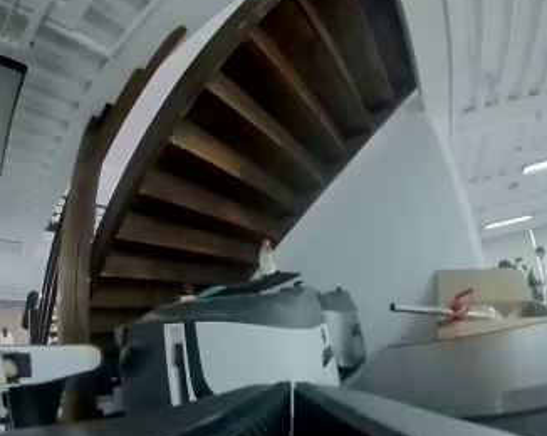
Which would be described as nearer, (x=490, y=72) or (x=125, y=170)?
(x=125, y=170)

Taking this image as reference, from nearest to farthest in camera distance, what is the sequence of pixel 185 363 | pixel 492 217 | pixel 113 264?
pixel 185 363
pixel 113 264
pixel 492 217

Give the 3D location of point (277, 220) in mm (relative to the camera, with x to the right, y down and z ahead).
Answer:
(33, 19, 2038)

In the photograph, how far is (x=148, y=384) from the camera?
24.17 inches

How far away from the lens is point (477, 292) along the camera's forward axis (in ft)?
3.803

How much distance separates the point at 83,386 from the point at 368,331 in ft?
5.956

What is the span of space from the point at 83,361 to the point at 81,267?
138.2 centimetres

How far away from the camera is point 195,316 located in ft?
2.031

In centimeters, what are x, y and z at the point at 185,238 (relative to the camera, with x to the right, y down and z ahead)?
(-54.5, 12.1, 153.4)

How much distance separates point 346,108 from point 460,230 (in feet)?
3.647

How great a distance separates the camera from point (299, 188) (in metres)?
1.935

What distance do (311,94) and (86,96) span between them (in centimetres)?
141.3

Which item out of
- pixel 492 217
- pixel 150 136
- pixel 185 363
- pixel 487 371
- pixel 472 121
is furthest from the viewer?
pixel 492 217

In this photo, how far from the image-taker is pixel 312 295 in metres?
0.748

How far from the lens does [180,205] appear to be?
1320 mm

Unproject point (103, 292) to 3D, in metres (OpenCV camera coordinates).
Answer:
(-1.094, 0.439, 1.422)

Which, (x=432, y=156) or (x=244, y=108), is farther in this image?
(x=432, y=156)

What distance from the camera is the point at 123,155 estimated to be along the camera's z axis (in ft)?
4.578

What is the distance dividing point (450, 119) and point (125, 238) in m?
2.503

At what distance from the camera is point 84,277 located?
3.954 ft

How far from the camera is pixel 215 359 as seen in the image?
1.824ft

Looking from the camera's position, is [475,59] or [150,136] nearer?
[150,136]

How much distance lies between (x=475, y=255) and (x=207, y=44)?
190.8 cm
